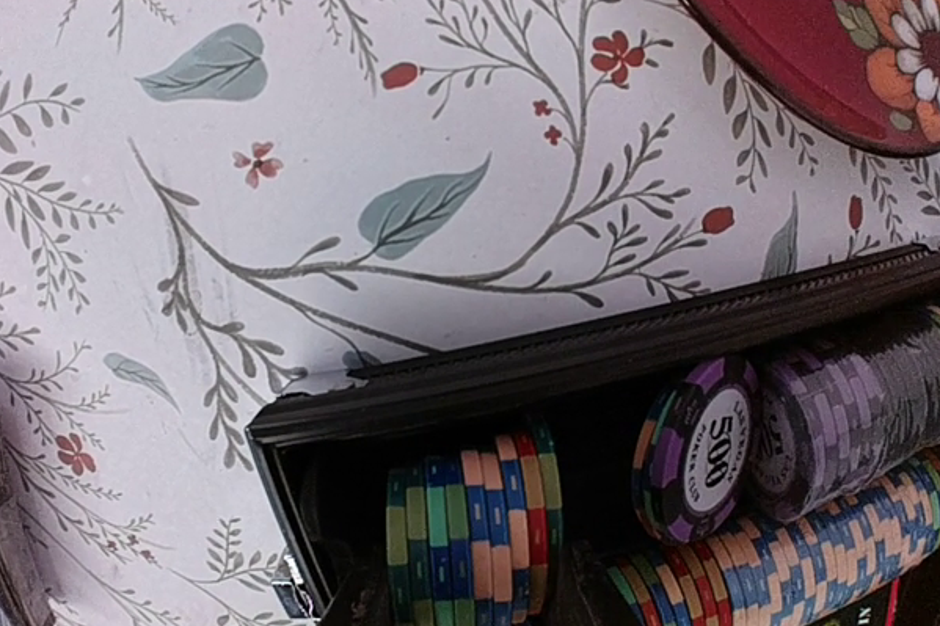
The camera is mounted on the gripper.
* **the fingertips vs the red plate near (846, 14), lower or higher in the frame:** Lower.
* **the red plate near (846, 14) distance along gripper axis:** 0.068 m.
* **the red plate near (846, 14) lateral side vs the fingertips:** Right.
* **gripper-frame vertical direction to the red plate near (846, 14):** Up.
